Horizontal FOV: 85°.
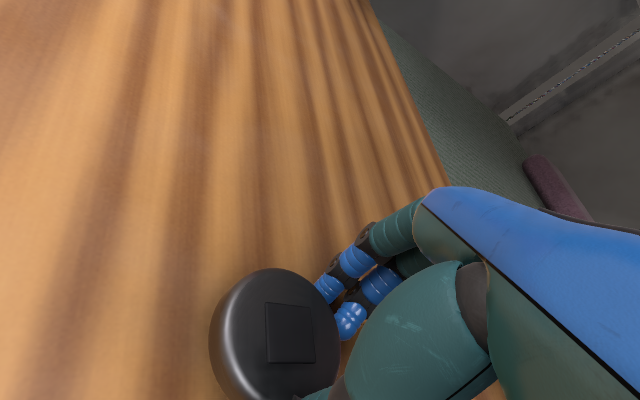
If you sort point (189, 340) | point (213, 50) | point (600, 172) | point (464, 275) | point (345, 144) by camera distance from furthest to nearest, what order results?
point (600, 172) → point (345, 144) → point (213, 50) → point (189, 340) → point (464, 275)

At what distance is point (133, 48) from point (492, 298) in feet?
0.738

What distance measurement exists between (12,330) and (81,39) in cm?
14.9

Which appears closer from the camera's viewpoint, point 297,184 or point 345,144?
point 297,184

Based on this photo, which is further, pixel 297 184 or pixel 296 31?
pixel 296 31

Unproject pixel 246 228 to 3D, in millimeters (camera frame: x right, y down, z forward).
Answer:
(-40, 15, 189)

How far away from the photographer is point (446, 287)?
8.0 centimetres

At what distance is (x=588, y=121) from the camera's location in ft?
6.664

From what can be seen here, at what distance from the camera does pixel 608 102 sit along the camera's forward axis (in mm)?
1977

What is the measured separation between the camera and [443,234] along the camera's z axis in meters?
0.103

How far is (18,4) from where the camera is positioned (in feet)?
0.561

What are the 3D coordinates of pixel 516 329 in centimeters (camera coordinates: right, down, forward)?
(3.5, 2.3, 6.2)

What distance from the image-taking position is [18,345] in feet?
0.355

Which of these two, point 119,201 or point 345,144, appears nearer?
point 119,201

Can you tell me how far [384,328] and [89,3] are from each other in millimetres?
237

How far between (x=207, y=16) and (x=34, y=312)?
0.786 ft

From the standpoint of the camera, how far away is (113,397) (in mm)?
116

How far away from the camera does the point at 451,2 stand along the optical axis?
1.466 meters

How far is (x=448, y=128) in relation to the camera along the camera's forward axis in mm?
1114

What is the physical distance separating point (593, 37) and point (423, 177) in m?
2.010

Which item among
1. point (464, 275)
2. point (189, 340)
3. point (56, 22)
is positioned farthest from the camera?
point (56, 22)

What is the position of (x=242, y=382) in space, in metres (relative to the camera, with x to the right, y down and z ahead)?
(-0.025, 0.060, 0.114)

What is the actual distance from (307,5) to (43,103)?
1.155 feet
